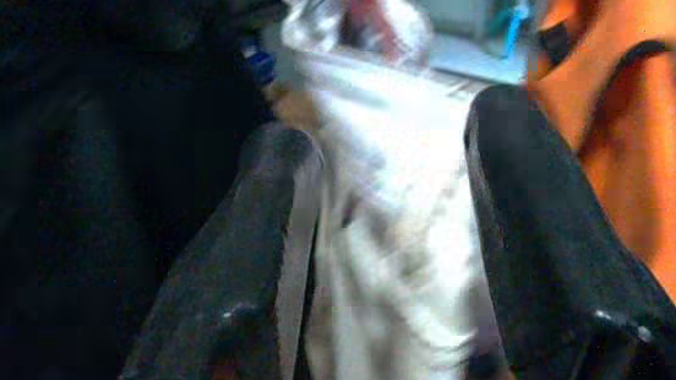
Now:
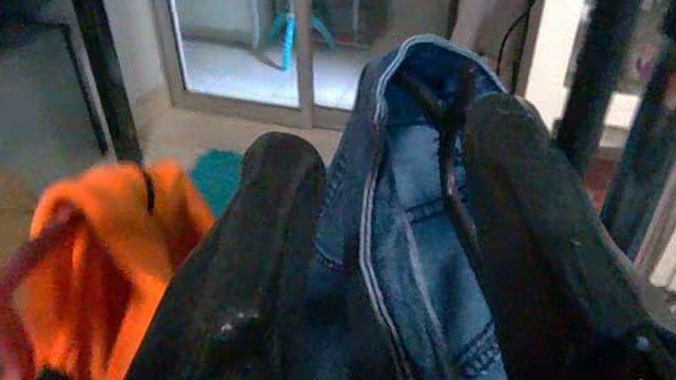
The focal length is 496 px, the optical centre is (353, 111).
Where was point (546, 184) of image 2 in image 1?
on the gripper
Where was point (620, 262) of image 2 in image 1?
on the gripper
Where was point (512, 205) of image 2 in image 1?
on the gripper
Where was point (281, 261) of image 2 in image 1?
on the gripper
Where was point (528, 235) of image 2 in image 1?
on the gripper
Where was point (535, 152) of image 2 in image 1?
on the gripper
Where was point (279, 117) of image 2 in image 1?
hidden
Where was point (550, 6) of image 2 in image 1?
out of view
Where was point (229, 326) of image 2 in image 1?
on the gripper
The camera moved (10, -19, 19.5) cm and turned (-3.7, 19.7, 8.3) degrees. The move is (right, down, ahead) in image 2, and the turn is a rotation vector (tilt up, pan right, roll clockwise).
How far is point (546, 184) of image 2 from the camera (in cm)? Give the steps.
Same point in image 1: it moves with the camera, so can't triangulate
Depth by eye ≈ 7.2 cm
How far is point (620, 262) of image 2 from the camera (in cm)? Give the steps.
Same point in image 1: it moves with the camera, so can't triangulate
Depth by eye ≈ 6.2 cm
